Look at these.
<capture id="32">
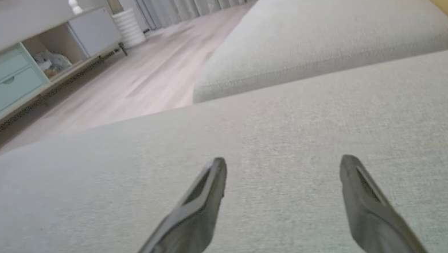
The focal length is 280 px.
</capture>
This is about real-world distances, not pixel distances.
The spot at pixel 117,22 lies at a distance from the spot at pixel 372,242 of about 11.8 ft.
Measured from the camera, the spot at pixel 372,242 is 0.2 ft away.
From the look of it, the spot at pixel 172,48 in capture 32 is 9.0 ft from the camera.
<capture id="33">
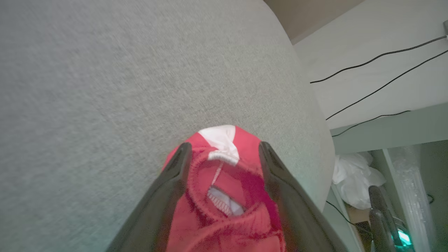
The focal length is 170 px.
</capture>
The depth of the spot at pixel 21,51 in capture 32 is 7.4 ft.
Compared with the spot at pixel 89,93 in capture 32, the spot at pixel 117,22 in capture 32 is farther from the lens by 2.9 ft.
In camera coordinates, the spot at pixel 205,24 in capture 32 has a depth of 10.6 ft.
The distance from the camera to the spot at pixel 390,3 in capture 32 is 1.9 ft.
